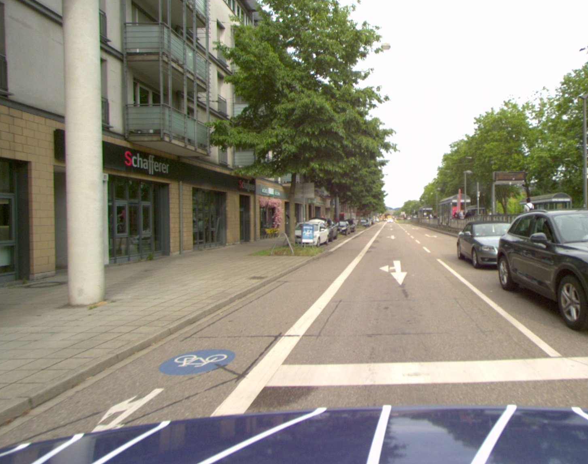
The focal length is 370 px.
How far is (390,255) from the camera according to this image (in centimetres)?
1775

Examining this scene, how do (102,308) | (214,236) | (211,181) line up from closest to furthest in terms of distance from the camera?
(102,308) < (211,181) < (214,236)

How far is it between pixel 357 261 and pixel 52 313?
9.50m

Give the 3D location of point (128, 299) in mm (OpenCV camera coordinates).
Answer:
(-3187, 1382, 8760)

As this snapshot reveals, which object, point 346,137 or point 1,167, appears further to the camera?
point 346,137

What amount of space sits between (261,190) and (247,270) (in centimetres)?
1447

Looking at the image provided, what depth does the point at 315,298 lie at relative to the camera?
8.14 meters

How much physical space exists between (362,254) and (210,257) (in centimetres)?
666

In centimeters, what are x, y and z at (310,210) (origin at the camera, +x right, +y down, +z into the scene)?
(225, -238, 4145)

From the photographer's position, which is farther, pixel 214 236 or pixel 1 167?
pixel 214 236

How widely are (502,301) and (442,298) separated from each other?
4.21 ft

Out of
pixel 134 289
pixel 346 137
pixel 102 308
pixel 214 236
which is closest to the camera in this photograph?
pixel 102 308

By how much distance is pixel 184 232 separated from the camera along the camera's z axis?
17734 mm

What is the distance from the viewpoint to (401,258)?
52.9 ft

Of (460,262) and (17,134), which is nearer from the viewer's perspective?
(17,134)

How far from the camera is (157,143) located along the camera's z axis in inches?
550

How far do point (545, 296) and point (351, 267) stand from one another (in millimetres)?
8446

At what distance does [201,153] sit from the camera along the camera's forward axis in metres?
16.3

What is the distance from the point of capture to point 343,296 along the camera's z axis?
26.9 feet

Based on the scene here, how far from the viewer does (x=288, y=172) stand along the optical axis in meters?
16.4

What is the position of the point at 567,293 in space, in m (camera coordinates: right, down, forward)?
(3.69, 0.85, 4.29)

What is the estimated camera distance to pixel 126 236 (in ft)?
49.3

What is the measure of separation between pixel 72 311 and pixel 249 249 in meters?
13.6
